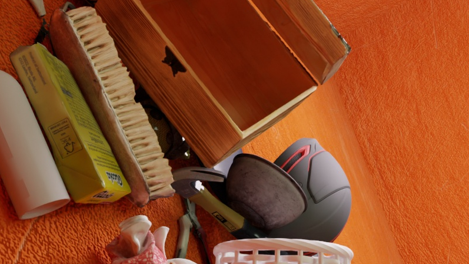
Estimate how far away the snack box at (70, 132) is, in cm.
62.1
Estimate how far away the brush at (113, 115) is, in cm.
69.9
